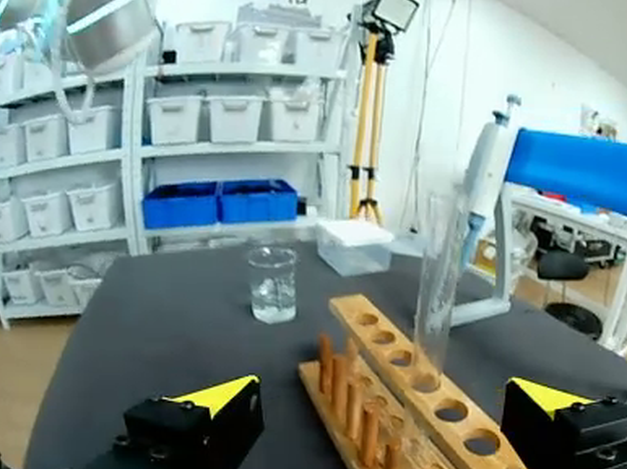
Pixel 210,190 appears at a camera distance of 7 ft.
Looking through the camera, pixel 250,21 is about 7 ft away.
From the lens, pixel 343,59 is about 6 ft away.
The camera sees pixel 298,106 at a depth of 6 ft.
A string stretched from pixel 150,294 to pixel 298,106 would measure 5 ft.
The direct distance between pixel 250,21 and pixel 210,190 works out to 4 ft.
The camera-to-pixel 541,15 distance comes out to 8 ft.
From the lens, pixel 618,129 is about 11 ft away.
